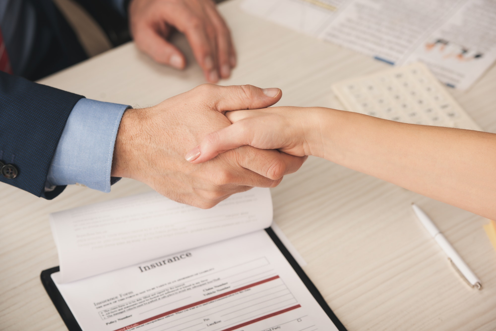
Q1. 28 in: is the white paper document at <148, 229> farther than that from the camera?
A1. No.

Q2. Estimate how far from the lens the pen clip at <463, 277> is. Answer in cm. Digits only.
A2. 47

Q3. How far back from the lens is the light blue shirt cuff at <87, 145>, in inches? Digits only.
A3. 19

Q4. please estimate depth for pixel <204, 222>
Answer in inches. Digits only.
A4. 19

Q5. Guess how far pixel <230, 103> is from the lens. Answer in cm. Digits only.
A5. 51

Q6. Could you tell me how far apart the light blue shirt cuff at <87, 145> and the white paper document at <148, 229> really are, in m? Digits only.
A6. 0.10

